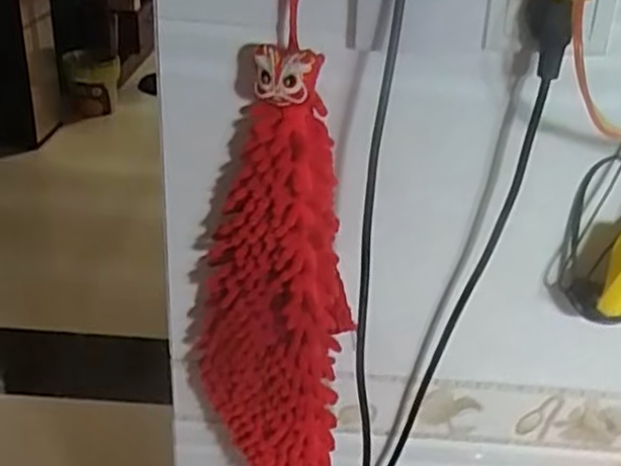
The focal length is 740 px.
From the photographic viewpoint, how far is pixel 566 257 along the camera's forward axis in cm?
57.8

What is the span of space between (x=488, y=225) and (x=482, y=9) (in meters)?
0.161

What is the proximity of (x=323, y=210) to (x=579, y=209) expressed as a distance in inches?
7.99

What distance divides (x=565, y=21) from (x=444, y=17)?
83 mm

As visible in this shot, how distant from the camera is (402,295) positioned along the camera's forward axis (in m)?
0.604

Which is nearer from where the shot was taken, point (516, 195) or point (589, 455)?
point (516, 195)

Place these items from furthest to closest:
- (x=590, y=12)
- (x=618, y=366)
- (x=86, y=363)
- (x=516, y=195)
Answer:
(x=86, y=363), (x=618, y=366), (x=516, y=195), (x=590, y=12)

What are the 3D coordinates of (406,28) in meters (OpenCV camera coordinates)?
(0.065, -0.138, 0.494)

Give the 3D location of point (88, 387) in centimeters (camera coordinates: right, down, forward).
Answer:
(-57.9, 40.4, 197.1)

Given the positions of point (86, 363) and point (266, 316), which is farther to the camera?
point (86, 363)

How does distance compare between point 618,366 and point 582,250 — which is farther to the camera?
point 618,366

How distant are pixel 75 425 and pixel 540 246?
63.99 inches

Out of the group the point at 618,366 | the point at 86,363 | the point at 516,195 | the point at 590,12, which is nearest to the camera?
the point at 590,12

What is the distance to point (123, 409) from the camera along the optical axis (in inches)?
76.11

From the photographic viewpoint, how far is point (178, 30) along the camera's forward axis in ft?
1.725

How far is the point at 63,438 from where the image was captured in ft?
6.288

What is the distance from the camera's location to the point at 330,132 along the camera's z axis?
53.5 centimetres

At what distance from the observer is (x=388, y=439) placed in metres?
0.688

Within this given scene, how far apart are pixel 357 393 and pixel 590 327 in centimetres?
21.1

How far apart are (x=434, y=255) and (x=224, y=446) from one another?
11.36 inches

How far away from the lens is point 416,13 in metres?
0.492

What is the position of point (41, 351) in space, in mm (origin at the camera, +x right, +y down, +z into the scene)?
(-733, 323, 2065)

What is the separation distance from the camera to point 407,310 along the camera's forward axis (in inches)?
24.08
